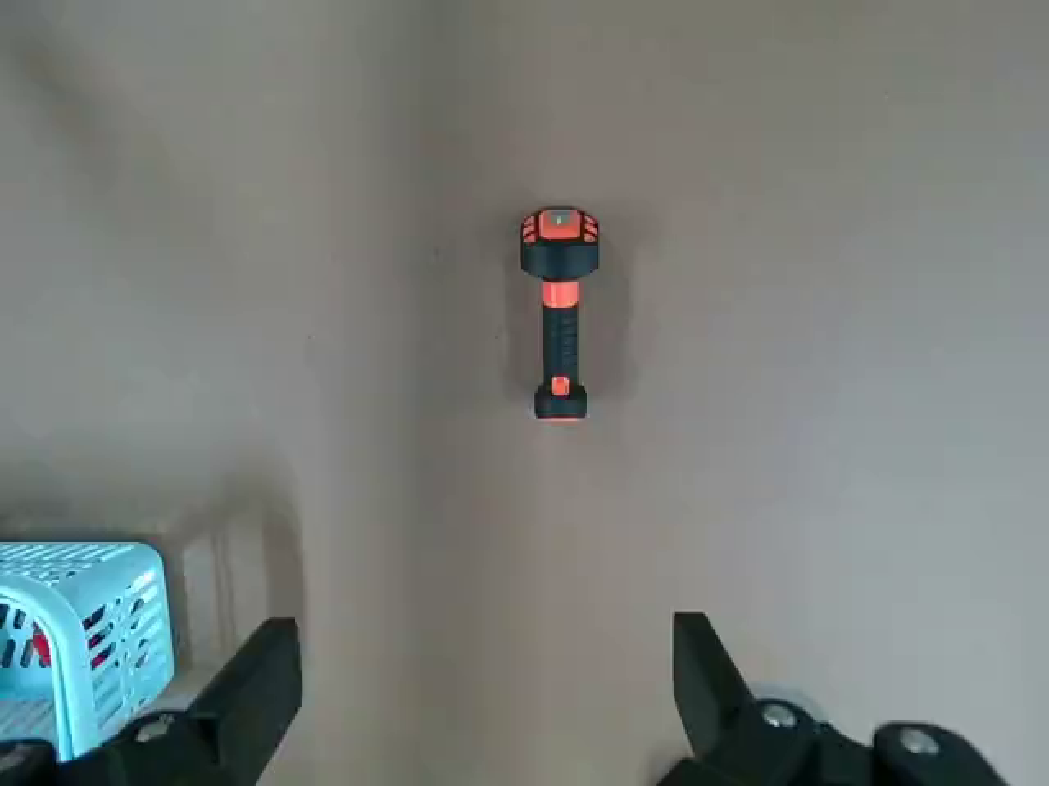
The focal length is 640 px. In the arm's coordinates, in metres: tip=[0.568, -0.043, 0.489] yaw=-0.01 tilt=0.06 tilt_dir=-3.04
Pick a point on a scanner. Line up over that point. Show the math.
Scanner: at (558, 311)
Going straight down, the gripper lands at: (545, 401)
Error right in the picture ~ 0.011 m
Error up in the picture ~ 0.077 m
Picture right, in the arm's axes = (cos(yaw), sin(yaw)) = (cos(-0.01), sin(-0.01)) = (1.000, -0.010)
Picture up, in the arm's axes = (-sin(yaw), cos(yaw)) = (0.010, 1.000)
Move = error right * picture right + error up * picture up = 0.011 * (1.000, -0.010) + 0.077 * (0.010, 1.000) = (0.012, 0.077) m
Target = tip + move = (0.568, -0.043) + (0.012, 0.077) = (0.580, 0.034) m
Length of the move = sqrt(0.012**2 + 0.077**2) = 0.078 m
Lined up already (within 0.02 m)? 0.078 >= 0.02, so no
